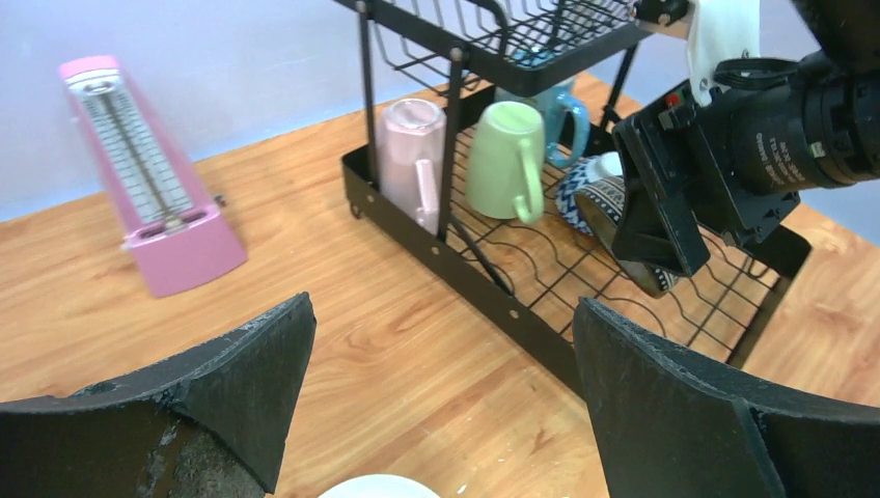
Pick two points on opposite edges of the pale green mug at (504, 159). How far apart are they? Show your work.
Real size: about 12.1 cm
Opposite edges: (504, 219), (505, 100)
Apparent size = sqrt((505 - 504)^2 + (219 - 100)^2) = 119 px
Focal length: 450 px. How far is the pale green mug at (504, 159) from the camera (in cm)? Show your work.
Depth = focal length * real size / apparent size = 450 * 12.1 / 119 = 45.8 cm
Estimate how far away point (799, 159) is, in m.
0.205
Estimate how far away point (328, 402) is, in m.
0.375
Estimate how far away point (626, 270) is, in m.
0.356
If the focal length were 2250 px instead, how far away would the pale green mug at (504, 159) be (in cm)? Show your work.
Depth = focal length * real size / apparent size = 2250 * 12.1 / 119 = 228.8 cm
